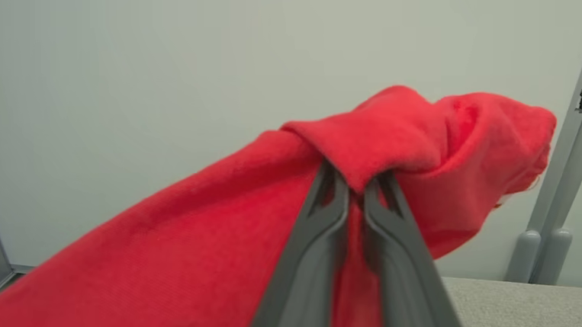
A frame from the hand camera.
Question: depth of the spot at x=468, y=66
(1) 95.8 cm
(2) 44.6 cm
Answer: 2

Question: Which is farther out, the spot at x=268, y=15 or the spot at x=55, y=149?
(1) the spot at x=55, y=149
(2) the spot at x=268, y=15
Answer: 1

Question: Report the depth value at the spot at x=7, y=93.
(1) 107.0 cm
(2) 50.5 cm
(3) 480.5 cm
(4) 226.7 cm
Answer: 2

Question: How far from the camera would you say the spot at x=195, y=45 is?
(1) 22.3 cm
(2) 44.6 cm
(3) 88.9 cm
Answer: 2

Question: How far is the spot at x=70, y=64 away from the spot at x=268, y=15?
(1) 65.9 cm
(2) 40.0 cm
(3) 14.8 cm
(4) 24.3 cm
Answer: 4

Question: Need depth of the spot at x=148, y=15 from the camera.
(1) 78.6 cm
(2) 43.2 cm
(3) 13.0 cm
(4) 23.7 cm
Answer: 2

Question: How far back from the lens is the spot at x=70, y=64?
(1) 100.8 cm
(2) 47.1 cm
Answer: 2

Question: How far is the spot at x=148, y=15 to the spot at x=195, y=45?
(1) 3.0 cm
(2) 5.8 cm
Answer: 2

